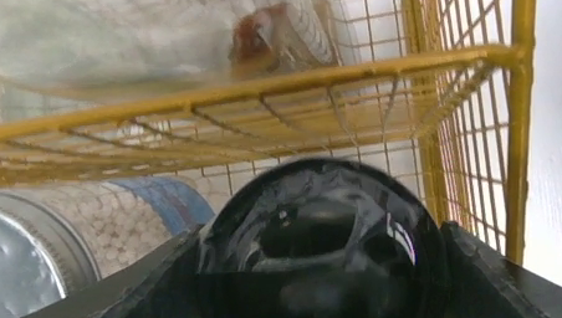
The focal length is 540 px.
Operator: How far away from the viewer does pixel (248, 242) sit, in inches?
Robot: It's 5.0 inches away.
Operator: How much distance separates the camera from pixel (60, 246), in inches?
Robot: 4.9 inches or so.
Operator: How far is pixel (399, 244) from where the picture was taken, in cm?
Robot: I'd say 12.2 centimeters.
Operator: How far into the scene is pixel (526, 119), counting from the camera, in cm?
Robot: Somewhere near 9.8 centimeters.
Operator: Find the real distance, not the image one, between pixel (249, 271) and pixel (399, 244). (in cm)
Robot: About 3.5 centimeters.
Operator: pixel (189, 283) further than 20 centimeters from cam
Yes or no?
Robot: no
